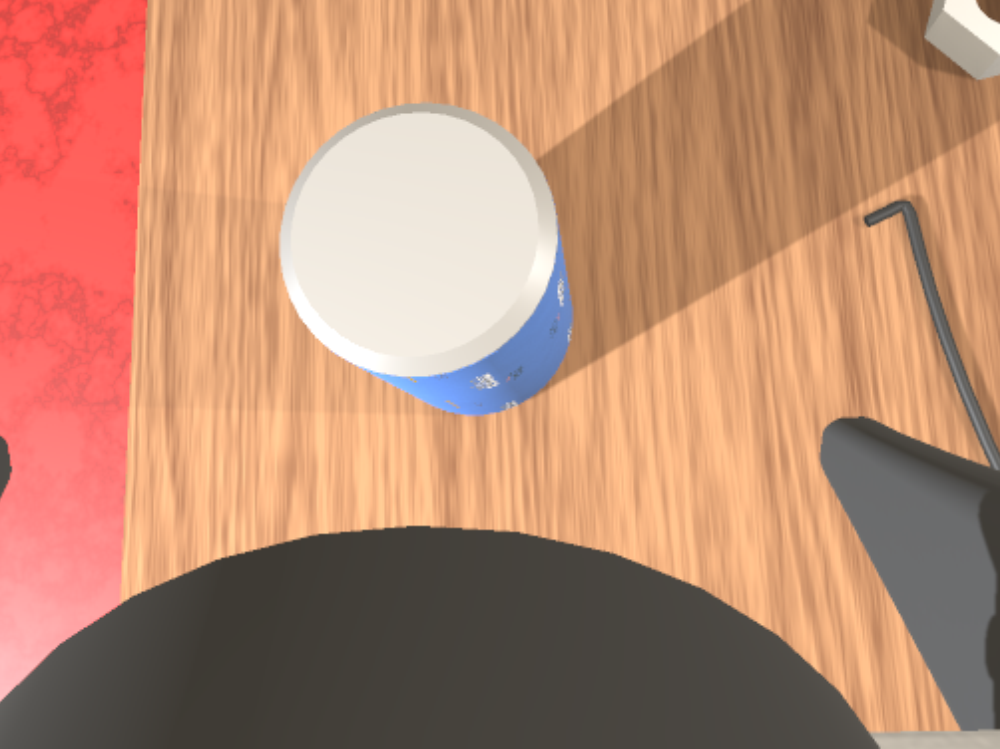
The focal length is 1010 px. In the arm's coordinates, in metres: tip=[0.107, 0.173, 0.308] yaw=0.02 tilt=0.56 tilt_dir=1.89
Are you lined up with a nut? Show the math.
Nut: at (969, 26)
Going straight down, the gripper lands at: (535, 479)
Gap right in the image ≈ 0.143 m
Gap up in the image ≈ 0.137 m
Image right, in the arm's axes = (cos(yaw), sin(yaw)) = (cos(0.02), sin(0.02)) = (1.000, 0.020)
Image up, in the arm's axes = (-sin(yaw), cos(yaw)) = (-0.020, 1.000)
Move = gap right × image right + gap up × image up = 0.143 × (1.000, 0.020) + 0.137 × (-0.020, 1.000) = (0.140, 0.140) m
New position = tip + move = (0.107, 0.173) + (0.140, 0.140) = (0.247, 0.313) m
Length of the move = √(0.140² + 0.140²) = 0.198 m
Lined up (within 0.02 m)? 0.198 ≥ 0.02, so no
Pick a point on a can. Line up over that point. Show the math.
Can: at (431, 257)
Going straight down, the gripper lands at: (535, 479)
Gap right in the image ≈ -0.014 m
Gap up in the image ≈ 0.048 m
Image right, in the arm's axes = (cos(yaw), sin(yaw)) = (cos(0.02), sin(0.02)) = (1.000, 0.020)
Image up, in the arm's axes = (-sin(yaw), cos(yaw)) = (-0.020, 1.000)
Move = gap right × image right + gap up × image up = -0.014 × (1.000, 0.020) + 0.048 × (-0.020, 1.000) = (-0.015, 0.048) m
New position = tip + move = (0.107, 0.173) + (-0.015, 0.048) = (0.092, 0.221) m
Length of the move = √((-0.015)² + 0.048²) = 0.050 m
Lined up already (within 0.02 m)? 0.050 ≥ 0.02, so no
